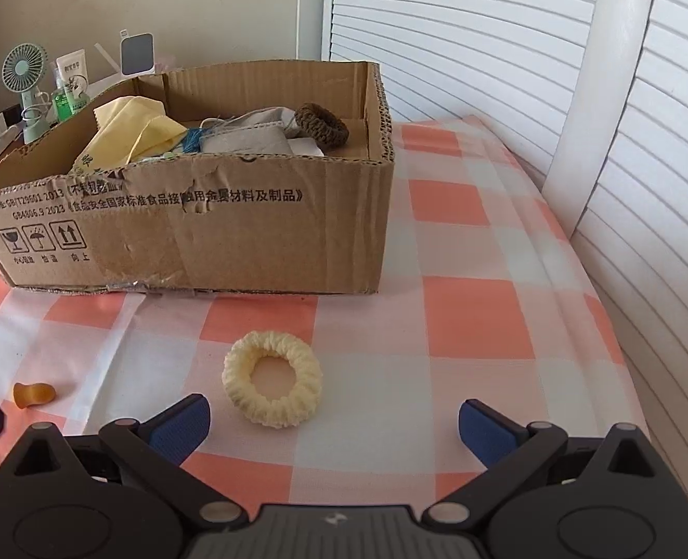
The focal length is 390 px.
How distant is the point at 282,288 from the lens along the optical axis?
19.5 cm

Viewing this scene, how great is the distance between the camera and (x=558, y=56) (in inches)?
11.64

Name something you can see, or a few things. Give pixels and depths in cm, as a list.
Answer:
- brown scrunchie (322,123): 27.9 cm
- cream scrunchie (272,378): 16.4 cm

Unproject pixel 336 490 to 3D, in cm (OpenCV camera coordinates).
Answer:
(-0.3, 8.0, 13.2)

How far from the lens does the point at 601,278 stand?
28.3cm

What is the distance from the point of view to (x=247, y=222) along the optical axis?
16.6 centimetres

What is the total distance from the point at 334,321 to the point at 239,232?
64mm

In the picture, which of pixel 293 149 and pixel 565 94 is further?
pixel 565 94

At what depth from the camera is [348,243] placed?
0.174 m

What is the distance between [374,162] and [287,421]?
0.108 m

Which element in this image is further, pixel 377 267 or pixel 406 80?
pixel 406 80

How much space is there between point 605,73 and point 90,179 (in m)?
0.350

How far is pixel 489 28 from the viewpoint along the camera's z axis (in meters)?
0.368

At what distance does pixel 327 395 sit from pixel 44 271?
0.612 feet

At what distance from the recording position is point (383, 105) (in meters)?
0.210

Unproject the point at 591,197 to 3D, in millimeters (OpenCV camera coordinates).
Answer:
(211, -74, 277)

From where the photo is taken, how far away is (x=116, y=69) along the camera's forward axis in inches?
26.88
